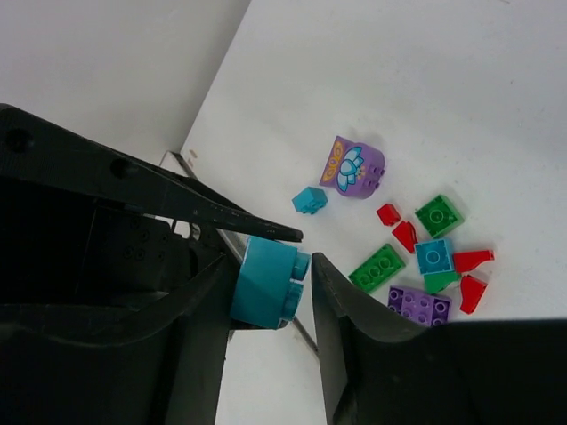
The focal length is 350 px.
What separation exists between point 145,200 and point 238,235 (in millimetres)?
446

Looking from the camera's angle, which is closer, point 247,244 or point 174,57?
point 247,244

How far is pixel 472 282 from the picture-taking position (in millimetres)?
324

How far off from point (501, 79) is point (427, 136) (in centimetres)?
8.3

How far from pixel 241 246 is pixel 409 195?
0.292 meters

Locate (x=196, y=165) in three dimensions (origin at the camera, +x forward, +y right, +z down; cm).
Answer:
(67.8, -16.8, -9.0)

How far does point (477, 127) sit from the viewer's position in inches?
13.49

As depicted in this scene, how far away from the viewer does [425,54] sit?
0.383 m

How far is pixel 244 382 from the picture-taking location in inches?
21.29

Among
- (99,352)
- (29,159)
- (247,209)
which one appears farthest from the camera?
(247,209)

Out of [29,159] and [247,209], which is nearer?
[29,159]

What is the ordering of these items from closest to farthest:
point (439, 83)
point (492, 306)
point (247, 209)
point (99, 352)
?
point (99, 352) < point (492, 306) < point (439, 83) < point (247, 209)

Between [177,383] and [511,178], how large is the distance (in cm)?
34.6

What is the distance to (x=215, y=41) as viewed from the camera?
649 mm

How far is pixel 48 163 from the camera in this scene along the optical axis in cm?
11.9

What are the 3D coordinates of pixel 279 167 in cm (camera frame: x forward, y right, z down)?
(52.4, -0.5, -6.7)

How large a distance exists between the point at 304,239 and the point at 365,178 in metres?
0.133

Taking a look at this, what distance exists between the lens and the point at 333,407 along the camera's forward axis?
8.2cm

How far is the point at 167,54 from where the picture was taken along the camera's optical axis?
61.8 centimetres

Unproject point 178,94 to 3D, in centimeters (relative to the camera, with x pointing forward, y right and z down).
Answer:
(67.8, -20.3, -22.7)

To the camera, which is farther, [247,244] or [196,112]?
[196,112]

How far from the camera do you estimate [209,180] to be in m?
0.644

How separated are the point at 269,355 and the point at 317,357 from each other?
0.291 ft
